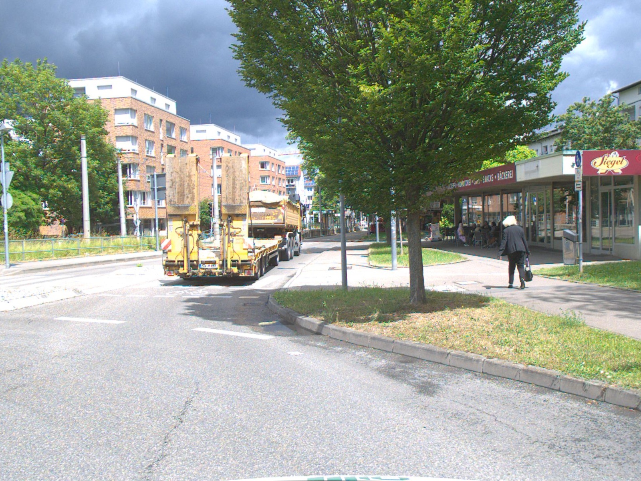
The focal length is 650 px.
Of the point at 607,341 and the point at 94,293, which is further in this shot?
the point at 94,293

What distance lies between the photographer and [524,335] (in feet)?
27.0

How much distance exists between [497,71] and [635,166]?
13.5 meters

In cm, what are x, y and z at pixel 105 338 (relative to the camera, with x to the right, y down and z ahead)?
(-329, 143, 996)

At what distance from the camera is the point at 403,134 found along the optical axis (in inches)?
421

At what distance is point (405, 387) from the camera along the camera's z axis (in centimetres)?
651

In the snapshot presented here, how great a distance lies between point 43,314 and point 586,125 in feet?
196

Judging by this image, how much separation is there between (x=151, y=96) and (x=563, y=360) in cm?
7746

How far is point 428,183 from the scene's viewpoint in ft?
35.0

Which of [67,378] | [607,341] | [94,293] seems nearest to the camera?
[67,378]

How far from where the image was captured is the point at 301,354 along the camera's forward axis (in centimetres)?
838

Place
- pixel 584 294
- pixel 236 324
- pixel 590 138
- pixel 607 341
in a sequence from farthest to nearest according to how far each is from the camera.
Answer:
pixel 590 138 > pixel 584 294 > pixel 236 324 > pixel 607 341

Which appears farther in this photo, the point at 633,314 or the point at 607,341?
the point at 633,314

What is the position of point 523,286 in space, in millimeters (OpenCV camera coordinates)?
(4462, 975, 14240)

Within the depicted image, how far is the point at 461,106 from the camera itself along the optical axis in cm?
1005

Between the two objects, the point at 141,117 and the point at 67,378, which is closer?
the point at 67,378

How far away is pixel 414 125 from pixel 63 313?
7.50 m

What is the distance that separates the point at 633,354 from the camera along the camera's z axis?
22.5 ft

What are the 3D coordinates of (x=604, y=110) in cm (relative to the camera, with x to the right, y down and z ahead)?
(2772, -1206, 6289)

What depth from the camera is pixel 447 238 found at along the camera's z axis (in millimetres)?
43246

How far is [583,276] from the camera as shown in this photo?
50.8 ft

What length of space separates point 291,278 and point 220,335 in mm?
10321

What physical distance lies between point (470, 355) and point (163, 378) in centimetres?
347
